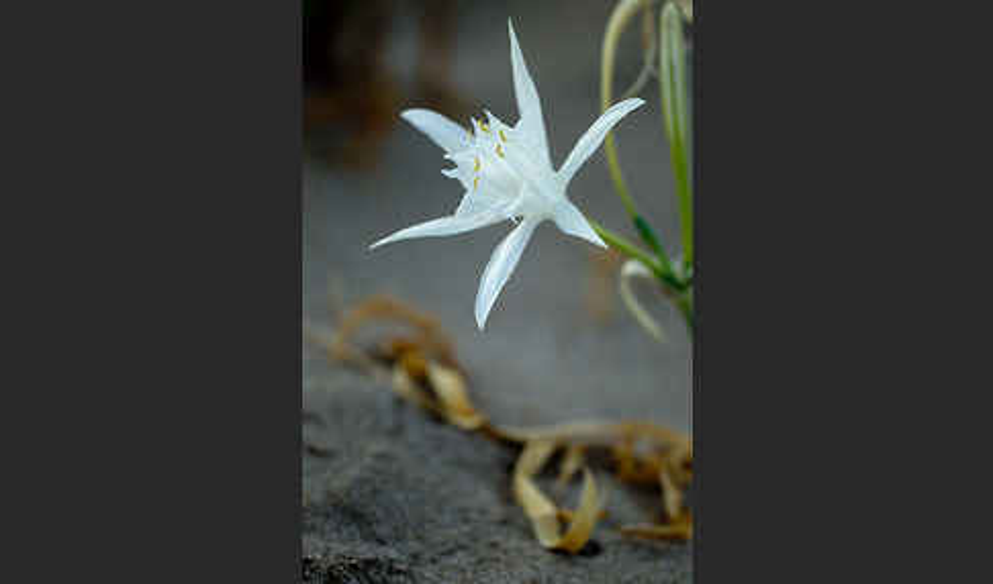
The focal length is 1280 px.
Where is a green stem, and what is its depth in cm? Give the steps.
Pixel: (642, 256)
Opposite edges: (587, 219), (685, 288)
Size in the image = √((685 - 587)² + (288 - 219)²) = 120 px
True size ≈ 4.4 cm
Depth = focal length × true size / size in the image = 1280 × 4.4 / 120 = 46.9 cm
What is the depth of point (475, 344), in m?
0.598
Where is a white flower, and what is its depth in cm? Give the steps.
Pixel: (507, 178)
Opposite edges: (479, 325), (536, 88)
Size in the image = √((536 - 479)² + (325 - 88)²) = 244 px
True size ≈ 7.8 cm
Depth = focal length × true size / size in the image = 1280 × 7.8 / 244 = 40.9 cm
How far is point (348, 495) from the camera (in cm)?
44.4
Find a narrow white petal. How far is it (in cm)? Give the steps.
Pixel: (528, 99)
Opposite edges: (507, 19), (544, 162)
Size in the image = √((544 - 507)² + (162 - 19)²) = 148 px
True size ≈ 4.7 cm
Depth = focal length × true size / size in the image = 1280 × 4.7 / 148 = 40.6 cm
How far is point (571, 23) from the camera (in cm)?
51.6
